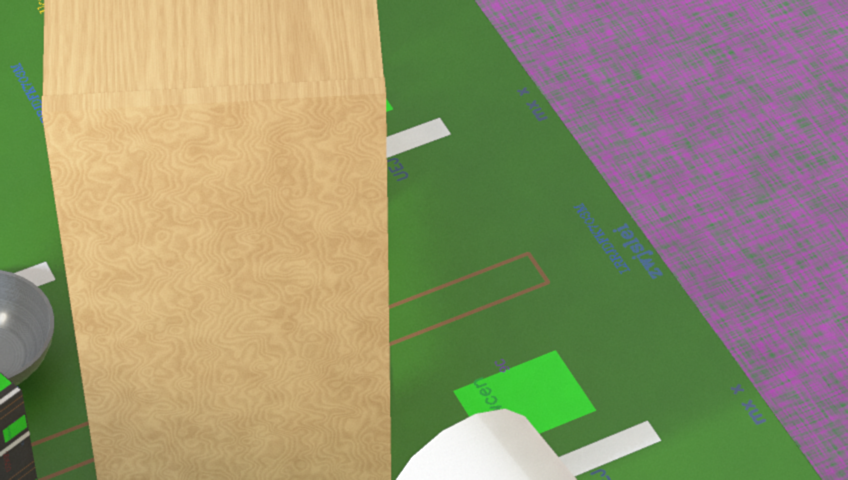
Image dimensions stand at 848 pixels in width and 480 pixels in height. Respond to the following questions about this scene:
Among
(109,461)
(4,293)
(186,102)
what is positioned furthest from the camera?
(4,293)

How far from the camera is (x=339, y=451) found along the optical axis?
197.7 centimetres

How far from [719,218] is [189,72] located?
1.760 metres

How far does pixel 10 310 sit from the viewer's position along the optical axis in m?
2.229

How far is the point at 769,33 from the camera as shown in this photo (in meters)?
3.603

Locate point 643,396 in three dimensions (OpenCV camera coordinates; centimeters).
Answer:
(17.3, 12.3, 219.2)

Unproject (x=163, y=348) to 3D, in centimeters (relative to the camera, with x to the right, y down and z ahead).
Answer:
(-17.5, 7.3, 187.3)

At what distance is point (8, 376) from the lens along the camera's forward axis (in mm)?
2149

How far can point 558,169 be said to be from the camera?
2.348m

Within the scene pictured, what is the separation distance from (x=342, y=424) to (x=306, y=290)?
0.496ft

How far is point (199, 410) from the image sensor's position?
1928mm

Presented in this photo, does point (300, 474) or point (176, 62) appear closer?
point (176, 62)

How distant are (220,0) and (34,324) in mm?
544

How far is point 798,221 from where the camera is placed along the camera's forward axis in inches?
133.63

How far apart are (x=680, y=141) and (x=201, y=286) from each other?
172.4cm

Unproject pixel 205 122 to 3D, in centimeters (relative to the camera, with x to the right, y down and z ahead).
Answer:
(-13.4, -7.2, 170.8)

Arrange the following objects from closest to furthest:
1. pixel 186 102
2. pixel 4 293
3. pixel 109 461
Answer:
pixel 186 102 → pixel 109 461 → pixel 4 293

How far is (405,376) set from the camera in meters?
2.205

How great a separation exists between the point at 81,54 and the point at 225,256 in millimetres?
172

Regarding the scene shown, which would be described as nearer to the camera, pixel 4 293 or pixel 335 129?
pixel 335 129

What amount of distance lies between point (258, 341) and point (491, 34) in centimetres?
65.1

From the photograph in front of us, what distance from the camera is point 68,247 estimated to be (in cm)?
178.7

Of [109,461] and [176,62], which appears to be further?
[109,461]
